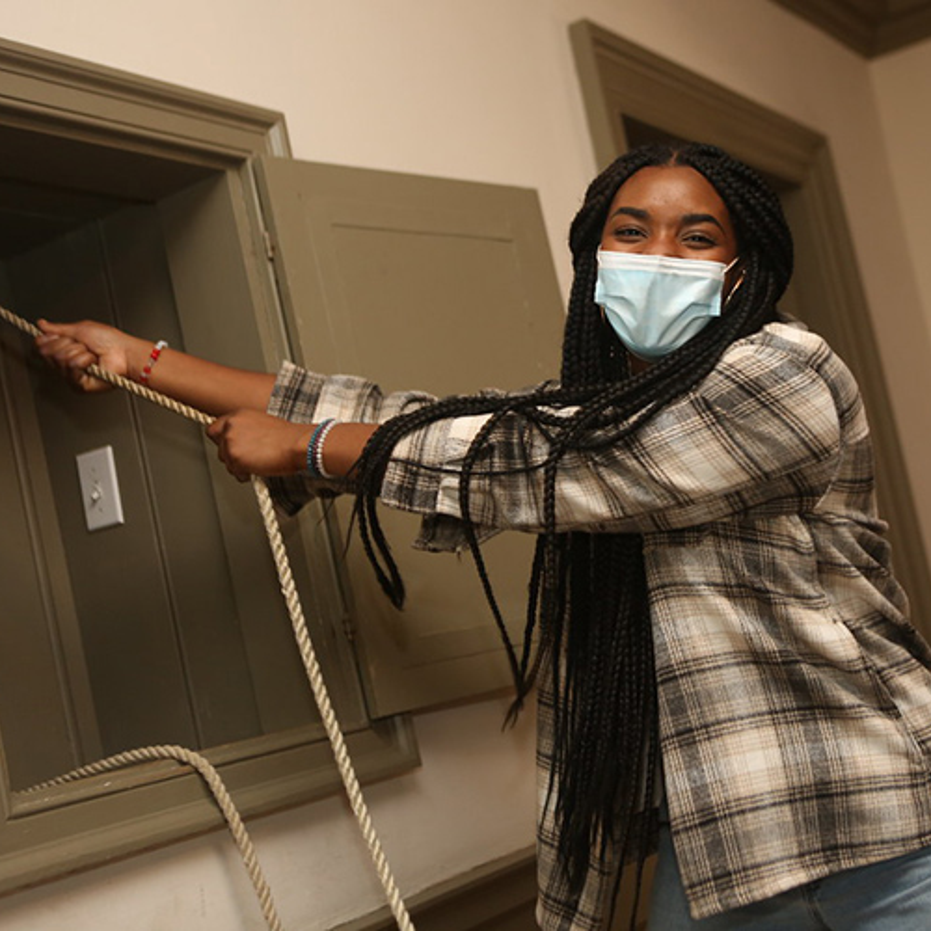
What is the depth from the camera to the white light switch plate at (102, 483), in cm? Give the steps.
Opposite edges: (94, 449), (106, 528)
Actual span across the line of sight ~ 13.5 cm
Apparent span = sqrt((106 - 94)**2 + (528 - 449)**2) = 80 px
Focal length ~ 1430 px
Depth = focal length * actual span / apparent span = 1430 * 13.5 / 80 = 241.3 cm
